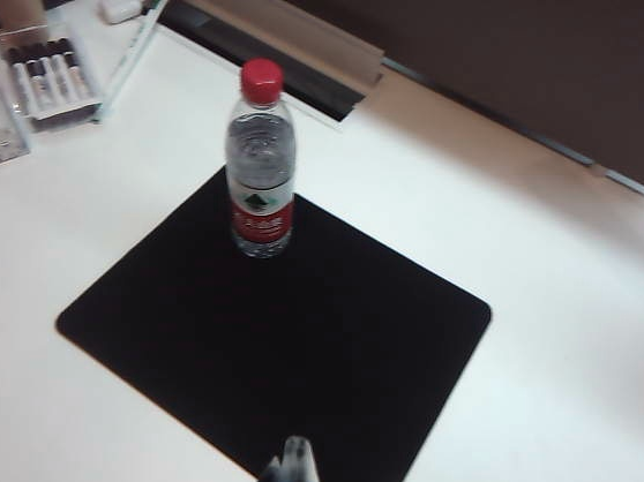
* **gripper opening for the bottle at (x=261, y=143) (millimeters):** 59
